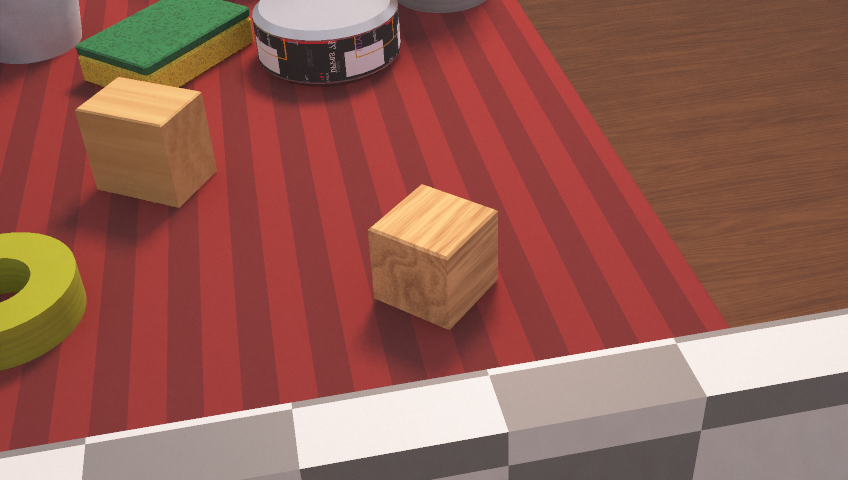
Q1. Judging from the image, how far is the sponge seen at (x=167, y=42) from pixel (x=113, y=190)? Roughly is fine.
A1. 0.12 m

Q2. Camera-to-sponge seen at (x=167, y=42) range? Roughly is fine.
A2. 0.58 m

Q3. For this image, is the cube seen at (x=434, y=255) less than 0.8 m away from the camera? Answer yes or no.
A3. yes

